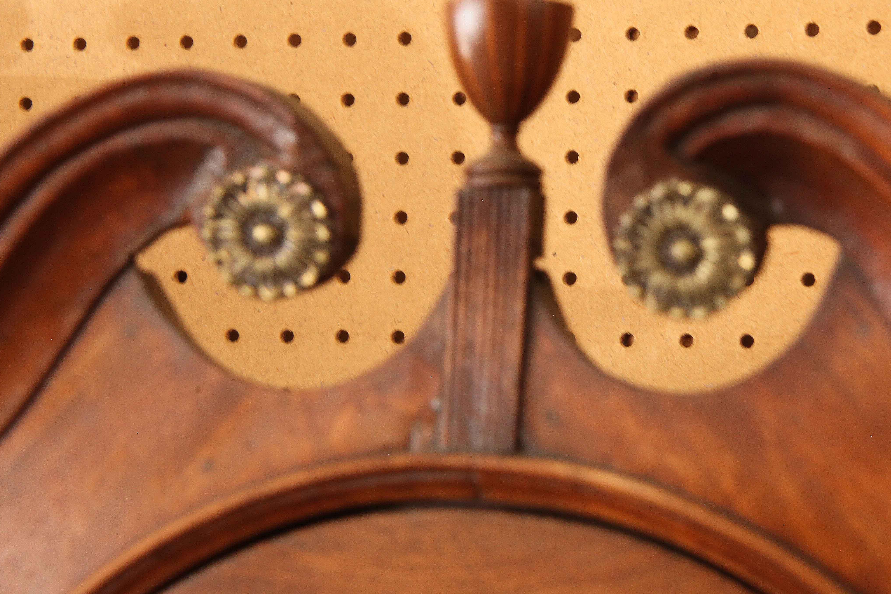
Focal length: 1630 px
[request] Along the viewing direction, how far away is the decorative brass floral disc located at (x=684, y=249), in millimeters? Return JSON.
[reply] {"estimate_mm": 595}
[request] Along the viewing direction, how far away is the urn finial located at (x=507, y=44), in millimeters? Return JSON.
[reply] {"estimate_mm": 613}
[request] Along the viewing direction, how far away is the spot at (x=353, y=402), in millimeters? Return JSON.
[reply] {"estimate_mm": 634}
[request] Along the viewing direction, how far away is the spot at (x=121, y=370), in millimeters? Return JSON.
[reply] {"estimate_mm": 669}
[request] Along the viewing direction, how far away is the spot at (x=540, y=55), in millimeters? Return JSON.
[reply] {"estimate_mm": 620}
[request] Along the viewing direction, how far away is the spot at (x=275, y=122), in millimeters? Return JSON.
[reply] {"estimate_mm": 637}
